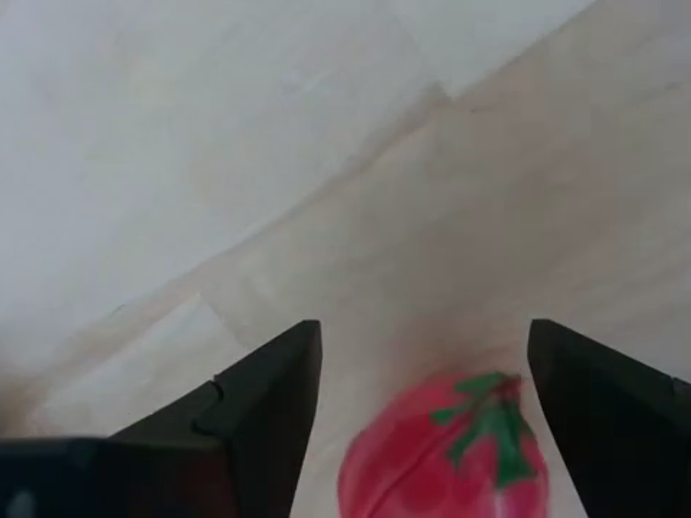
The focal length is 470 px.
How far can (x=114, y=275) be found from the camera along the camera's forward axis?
154mm

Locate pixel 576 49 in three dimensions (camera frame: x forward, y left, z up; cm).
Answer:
(10.0, -5.2, 4.7)

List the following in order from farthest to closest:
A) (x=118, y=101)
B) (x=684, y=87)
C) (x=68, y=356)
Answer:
(x=68, y=356), (x=118, y=101), (x=684, y=87)

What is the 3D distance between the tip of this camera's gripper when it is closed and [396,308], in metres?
0.024

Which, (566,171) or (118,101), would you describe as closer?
(566,171)

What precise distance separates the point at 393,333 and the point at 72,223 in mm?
106

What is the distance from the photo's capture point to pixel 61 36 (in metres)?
0.135

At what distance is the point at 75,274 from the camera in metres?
0.158

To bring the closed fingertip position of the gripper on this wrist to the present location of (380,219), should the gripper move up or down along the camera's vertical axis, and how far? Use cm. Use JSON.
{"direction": "up", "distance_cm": 3.1}

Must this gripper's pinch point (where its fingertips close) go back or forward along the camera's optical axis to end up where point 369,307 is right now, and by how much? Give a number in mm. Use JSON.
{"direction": "forward", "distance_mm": 25}

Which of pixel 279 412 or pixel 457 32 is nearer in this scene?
pixel 279 412

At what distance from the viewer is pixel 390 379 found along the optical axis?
138 millimetres

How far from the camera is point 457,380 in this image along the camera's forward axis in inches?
5.19

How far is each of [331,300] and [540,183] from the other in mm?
65

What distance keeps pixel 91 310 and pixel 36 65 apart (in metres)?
0.075

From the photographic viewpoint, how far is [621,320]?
0.375 feet

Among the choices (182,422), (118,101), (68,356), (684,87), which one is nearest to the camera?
(182,422)

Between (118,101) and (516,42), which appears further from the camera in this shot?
(118,101)

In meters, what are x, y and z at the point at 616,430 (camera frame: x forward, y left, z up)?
(0.069, -0.043, -0.027)

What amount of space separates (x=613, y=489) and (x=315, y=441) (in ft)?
0.328

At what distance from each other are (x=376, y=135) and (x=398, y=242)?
0.093 ft

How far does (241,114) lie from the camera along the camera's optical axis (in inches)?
4.98

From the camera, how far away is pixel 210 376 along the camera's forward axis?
156mm

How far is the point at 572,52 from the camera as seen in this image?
0.100 m

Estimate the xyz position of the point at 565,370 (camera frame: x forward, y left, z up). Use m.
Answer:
(0.085, -0.042, -0.021)

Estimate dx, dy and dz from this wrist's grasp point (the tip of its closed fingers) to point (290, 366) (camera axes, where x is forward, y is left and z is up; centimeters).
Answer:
(-2.6, 2.9, 0.1)

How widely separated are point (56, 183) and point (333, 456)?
0.122 m
